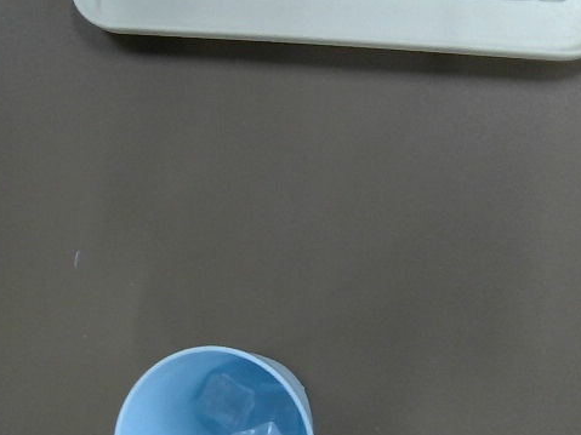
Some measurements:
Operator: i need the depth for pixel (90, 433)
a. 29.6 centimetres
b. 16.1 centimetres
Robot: a
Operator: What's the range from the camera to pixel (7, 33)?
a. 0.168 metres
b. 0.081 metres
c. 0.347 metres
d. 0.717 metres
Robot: c
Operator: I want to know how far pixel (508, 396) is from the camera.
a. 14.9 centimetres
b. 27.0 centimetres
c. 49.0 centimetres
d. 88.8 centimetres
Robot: b
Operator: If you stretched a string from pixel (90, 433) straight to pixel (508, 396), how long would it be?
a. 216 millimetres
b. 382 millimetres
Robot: a
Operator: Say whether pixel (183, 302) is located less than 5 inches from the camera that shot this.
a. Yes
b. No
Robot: b
